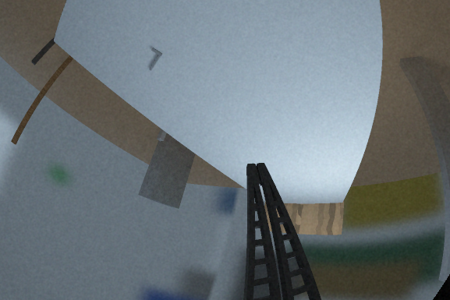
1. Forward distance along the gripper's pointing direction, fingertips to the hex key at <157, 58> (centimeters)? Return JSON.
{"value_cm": 26.4}
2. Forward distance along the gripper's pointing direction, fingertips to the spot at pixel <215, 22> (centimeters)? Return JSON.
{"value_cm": 21.3}
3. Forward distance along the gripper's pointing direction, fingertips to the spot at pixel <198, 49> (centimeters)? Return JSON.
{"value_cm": 23.8}
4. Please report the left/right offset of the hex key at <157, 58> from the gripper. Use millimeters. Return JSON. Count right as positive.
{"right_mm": -113}
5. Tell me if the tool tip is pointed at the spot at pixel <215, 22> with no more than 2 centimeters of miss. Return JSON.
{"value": false}
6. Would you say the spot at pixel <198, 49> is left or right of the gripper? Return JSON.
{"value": "left"}
